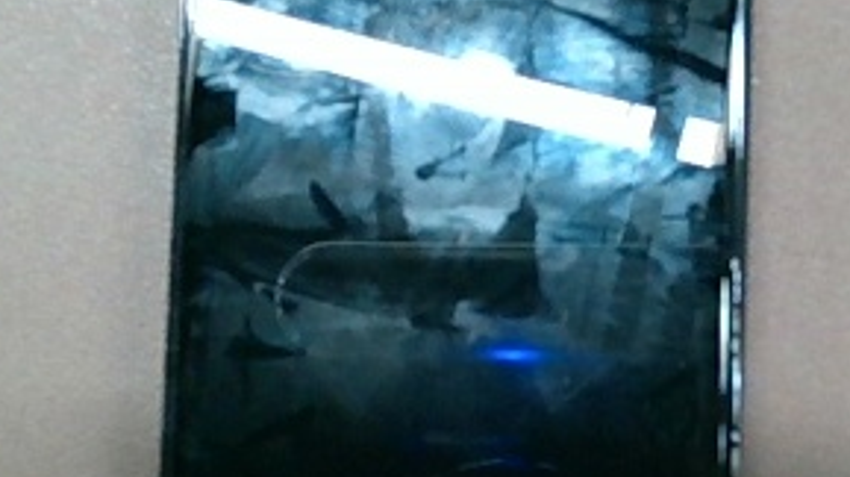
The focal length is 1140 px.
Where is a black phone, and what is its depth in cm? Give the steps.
Position in the image: (457, 292)
Edge pixels: (167, 421), (737, 434)
Apparent span = √((737 − 167)² + (434 − 421)²) = 570 px
Actual span ≈ 7.0 cm
Distance = focal length × actual span / apparent span = 1140 × 7.0 / 570 = 14.0 cm
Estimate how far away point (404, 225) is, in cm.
14.1
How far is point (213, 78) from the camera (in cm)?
14.2
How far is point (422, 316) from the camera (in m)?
0.140
